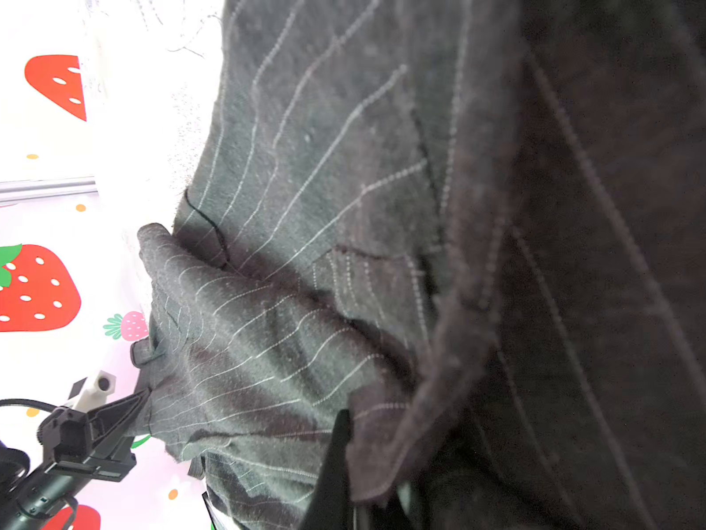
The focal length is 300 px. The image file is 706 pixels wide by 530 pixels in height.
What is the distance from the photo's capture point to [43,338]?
612 mm

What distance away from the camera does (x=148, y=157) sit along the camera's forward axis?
255mm

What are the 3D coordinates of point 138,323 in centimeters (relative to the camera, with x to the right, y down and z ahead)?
(-50.5, 12.9, 70.6)

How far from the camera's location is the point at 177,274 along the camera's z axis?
0.560ft

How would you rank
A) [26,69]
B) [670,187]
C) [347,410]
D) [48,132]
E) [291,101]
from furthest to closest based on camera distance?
[48,132]
[26,69]
[347,410]
[291,101]
[670,187]

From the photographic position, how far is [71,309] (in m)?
0.645

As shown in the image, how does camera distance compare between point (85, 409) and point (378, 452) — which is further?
point (85, 409)

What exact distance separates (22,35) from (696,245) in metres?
0.663

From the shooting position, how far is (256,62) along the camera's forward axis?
0.241 feet

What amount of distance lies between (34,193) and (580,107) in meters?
0.949

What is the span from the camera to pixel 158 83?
187 millimetres

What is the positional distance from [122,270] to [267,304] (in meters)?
0.784

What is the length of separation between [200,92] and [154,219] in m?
0.210

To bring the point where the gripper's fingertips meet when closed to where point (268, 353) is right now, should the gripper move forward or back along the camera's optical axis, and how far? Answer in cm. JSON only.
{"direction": "forward", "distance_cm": 2.6}

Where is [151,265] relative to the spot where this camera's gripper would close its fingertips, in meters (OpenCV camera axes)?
(-0.143, -0.048, 0.117)

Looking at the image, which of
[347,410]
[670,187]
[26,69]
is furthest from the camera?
[26,69]

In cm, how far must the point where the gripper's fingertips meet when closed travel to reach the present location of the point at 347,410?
0.9

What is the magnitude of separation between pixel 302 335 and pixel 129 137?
1.017ft

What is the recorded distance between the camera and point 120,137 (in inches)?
13.07

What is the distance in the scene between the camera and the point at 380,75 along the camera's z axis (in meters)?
0.051

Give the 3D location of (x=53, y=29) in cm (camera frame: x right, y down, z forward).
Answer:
(-40.4, -29.8, 39.7)

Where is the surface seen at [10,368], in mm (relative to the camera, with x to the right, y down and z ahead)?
(-656, 185, 577)

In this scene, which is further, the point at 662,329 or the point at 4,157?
the point at 4,157

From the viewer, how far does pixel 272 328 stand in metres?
0.119

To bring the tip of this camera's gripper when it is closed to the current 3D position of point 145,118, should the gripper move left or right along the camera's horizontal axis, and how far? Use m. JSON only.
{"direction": "left", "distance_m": 0.161}

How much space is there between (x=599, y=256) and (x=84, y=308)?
881 millimetres

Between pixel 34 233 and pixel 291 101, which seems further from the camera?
pixel 34 233
